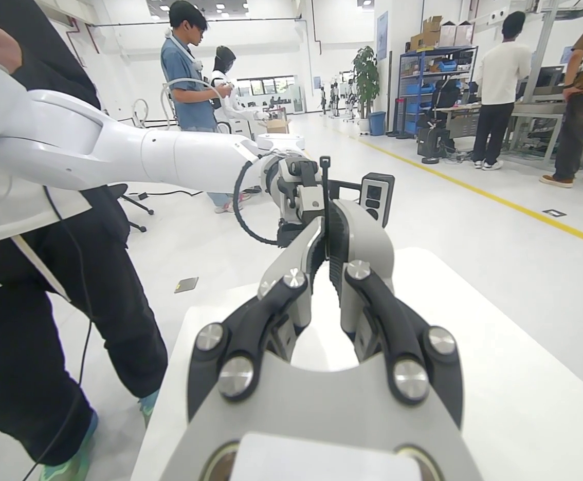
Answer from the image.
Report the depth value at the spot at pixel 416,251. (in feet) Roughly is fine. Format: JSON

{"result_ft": 2}

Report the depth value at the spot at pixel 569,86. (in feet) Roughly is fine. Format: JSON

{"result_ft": 5}

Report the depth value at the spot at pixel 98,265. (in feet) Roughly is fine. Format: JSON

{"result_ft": 2}

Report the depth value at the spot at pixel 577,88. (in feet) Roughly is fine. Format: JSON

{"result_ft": 5}

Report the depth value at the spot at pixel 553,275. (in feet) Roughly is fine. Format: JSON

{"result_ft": 4}

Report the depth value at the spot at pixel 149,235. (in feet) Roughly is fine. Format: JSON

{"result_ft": 8}

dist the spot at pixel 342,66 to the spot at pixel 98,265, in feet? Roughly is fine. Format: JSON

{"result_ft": 24}

